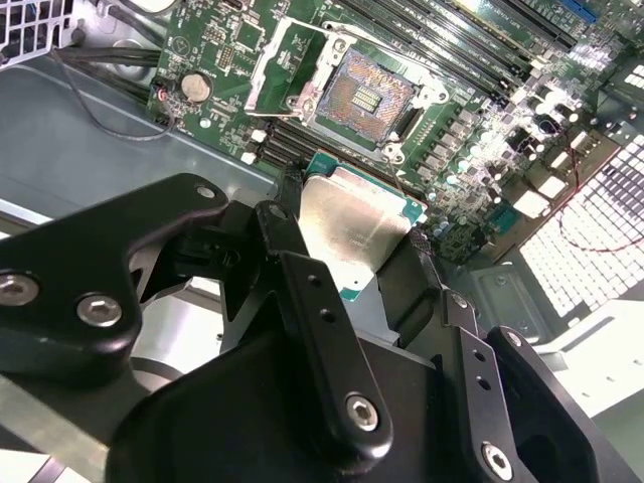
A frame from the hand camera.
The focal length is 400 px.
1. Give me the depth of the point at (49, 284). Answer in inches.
2.5 inches.
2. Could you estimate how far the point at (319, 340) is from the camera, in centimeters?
7.2 centimeters.
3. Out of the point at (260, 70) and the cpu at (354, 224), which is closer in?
The cpu at (354, 224).
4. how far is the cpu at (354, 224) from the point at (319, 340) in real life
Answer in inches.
3.2 inches.
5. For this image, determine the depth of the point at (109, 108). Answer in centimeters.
28.9 centimeters.
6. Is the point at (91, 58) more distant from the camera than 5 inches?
Yes.
